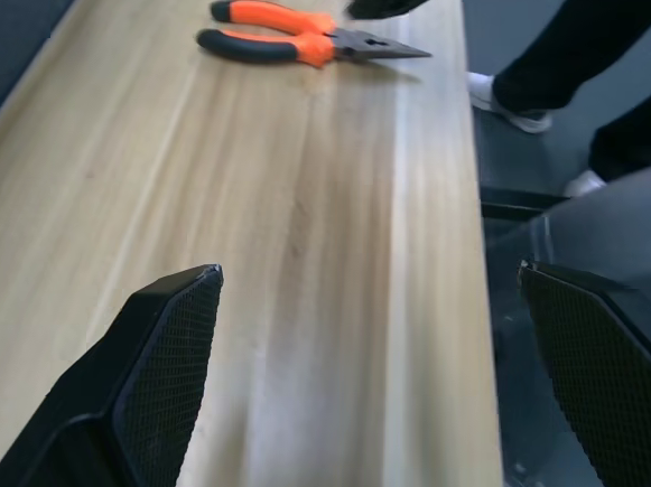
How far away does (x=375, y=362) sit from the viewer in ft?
0.700

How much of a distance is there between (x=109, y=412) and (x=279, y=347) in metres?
0.157

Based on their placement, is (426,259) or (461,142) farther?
(461,142)

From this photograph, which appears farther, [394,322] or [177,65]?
[177,65]

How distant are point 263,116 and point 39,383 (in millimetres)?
188

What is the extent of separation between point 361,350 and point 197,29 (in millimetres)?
256

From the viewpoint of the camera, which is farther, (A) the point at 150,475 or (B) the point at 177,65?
(B) the point at 177,65

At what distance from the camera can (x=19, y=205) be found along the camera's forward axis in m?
0.233

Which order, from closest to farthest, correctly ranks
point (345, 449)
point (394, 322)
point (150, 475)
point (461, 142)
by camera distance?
point (150, 475), point (345, 449), point (394, 322), point (461, 142)

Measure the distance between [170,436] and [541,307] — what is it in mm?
77

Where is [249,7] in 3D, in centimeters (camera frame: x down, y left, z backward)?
(-17.1, 5.5, -31.6)

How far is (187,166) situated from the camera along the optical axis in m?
0.258

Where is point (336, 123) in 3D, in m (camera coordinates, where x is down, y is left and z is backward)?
(-0.078, -0.007, -0.287)

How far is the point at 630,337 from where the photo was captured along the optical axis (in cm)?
6.5

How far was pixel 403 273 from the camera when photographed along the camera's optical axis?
23.9 cm

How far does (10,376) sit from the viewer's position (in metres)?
0.194

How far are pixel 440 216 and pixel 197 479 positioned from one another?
0.183 meters

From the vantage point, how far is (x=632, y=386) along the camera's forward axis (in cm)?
6.5

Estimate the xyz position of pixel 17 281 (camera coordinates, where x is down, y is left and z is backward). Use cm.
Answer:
(1.8, 14.7, -21.4)

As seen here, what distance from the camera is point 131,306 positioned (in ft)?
0.250

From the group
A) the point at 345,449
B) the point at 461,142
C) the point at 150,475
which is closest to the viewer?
the point at 150,475

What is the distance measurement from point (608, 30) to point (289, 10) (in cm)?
88.1

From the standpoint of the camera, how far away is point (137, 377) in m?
0.062
